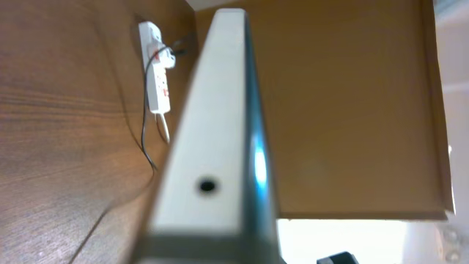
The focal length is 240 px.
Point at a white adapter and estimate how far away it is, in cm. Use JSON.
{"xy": [163, 61], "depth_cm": 53.0}
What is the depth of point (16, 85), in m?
0.275
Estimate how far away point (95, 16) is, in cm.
41.1
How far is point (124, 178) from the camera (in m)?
0.436
